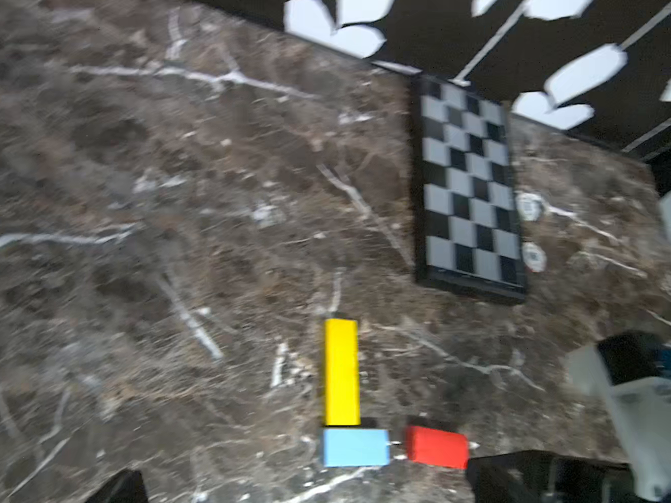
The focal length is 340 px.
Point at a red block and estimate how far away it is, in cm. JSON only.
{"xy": [433, 446], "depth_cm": 31.7}
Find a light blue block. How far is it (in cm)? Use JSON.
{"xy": [355, 446], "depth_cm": 29.4}
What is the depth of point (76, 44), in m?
0.333
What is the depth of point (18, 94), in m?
0.303
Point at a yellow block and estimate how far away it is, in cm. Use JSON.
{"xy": [342, 388], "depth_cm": 30.6}
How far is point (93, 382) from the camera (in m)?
0.261
